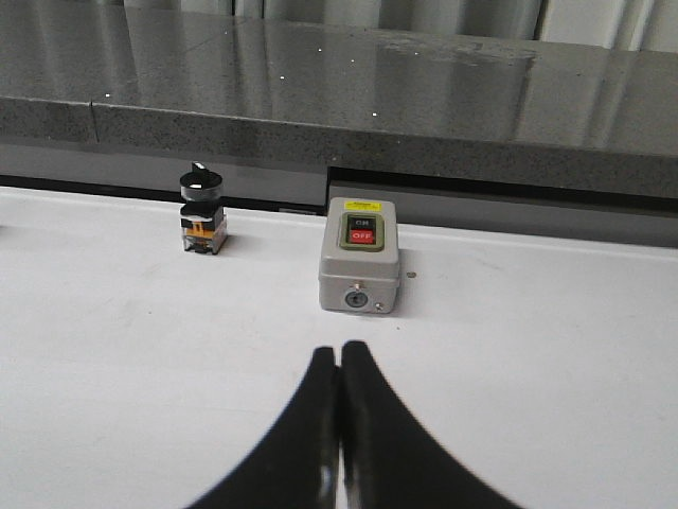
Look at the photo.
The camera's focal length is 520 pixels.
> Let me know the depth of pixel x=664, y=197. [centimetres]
Approximately 47.2 centimetres.
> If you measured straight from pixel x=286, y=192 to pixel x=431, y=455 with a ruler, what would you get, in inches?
Approximately 18.3 inches.
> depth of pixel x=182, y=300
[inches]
Approximately 15.5 inches.
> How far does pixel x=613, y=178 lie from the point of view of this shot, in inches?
Approximately 18.3 inches.
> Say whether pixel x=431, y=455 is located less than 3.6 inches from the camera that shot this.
Yes.
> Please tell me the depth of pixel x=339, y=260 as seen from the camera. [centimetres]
Approximately 36.8 centimetres.
